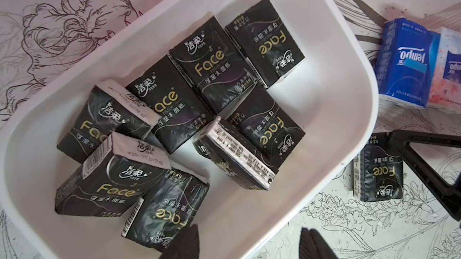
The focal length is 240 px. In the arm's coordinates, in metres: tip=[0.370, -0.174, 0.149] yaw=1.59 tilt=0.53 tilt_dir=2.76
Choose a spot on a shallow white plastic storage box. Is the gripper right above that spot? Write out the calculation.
Shallow white plastic storage box: at (339, 49)
Spot straight below the gripper: (221, 172)
Gap right in the image ≈ 0.092 m
Gap up in the image ≈ 0.093 m
Image right, in the arm's axes = (cos(yaw), sin(yaw)) = (cos(1.59), sin(1.59)) = (-0.019, 1.000)
Image up, in the arm's axes = (-sin(yaw), cos(yaw)) = (-1.000, -0.019)
Move = gap right * image right + gap up * image up = 0.092 * (-0.019, 1.000) + 0.093 * (-1.000, -0.019) = (-0.095, 0.090) m
Goal = tip + move = (0.370, -0.174) + (-0.095, 0.090) = (0.275, -0.084) m
Distance to move = sqrt((-0.095)^2 + 0.090^2) = 0.131 m
Lined up (within 0.02 m)? 0.131 >= 0.02, so no
